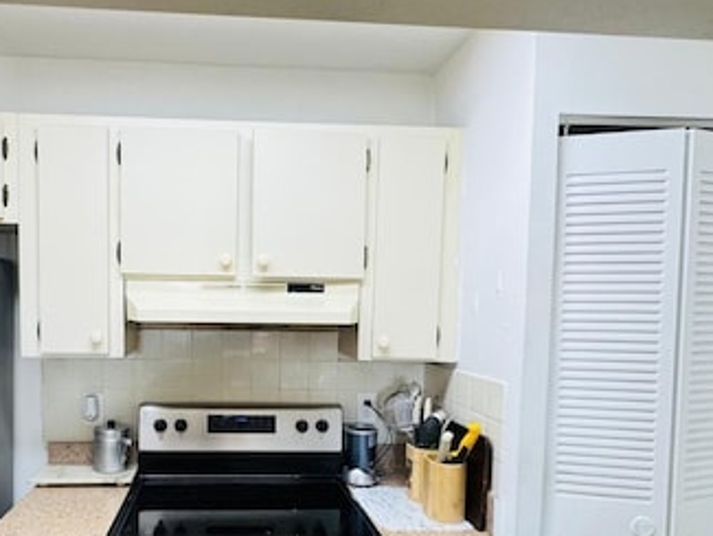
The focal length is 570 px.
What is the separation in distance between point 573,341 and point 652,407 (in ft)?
0.79

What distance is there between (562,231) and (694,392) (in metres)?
0.51

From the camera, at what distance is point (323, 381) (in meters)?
2.18

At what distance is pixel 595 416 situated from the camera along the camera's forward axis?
159 cm

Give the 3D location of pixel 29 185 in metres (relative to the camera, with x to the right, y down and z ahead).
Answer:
(-1.05, -0.26, 1.72)

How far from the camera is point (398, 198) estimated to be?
2006 mm

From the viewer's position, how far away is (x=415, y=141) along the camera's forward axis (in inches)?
80.1

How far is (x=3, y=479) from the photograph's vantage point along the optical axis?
5.84 feet

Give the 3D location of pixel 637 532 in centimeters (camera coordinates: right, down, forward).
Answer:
(69, 68, 153)

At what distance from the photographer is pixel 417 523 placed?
1696mm

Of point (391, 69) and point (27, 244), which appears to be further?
point (391, 69)

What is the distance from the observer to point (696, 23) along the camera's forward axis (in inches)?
20.4

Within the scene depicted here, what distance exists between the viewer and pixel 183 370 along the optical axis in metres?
2.06

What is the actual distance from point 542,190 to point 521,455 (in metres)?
0.69

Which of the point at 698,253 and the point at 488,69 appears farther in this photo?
the point at 488,69

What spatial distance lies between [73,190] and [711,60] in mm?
1793

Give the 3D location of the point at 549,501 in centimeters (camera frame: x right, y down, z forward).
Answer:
(50, 63, 159)

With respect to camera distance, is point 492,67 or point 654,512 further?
point 492,67

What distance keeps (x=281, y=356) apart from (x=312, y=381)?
150 mm

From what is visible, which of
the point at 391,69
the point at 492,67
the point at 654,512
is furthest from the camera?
the point at 391,69

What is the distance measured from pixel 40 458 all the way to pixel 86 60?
4.87 ft

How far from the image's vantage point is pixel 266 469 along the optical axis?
2.02 metres

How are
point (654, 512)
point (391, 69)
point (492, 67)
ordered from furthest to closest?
1. point (391, 69)
2. point (492, 67)
3. point (654, 512)
